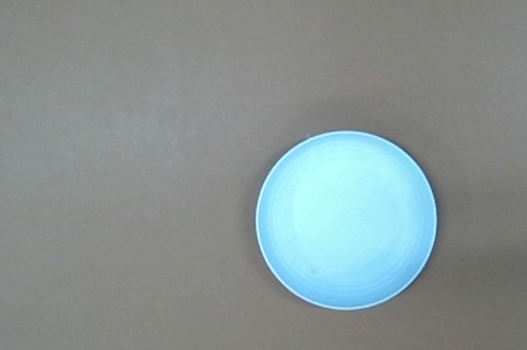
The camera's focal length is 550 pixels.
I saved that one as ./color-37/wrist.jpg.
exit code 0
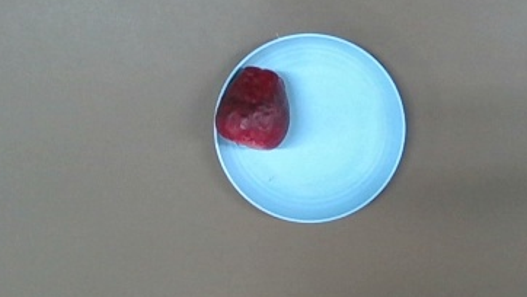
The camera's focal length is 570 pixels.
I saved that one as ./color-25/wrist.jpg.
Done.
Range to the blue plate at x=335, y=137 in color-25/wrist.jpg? The camera is 60.9 centimetres from the blue plate at x=335, y=137 in color-25/wrist.jpg.
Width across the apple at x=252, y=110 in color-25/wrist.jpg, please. It measures about 6.3 centimetres.
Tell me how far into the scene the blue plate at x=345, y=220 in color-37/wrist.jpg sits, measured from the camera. 62.6 centimetres or so.
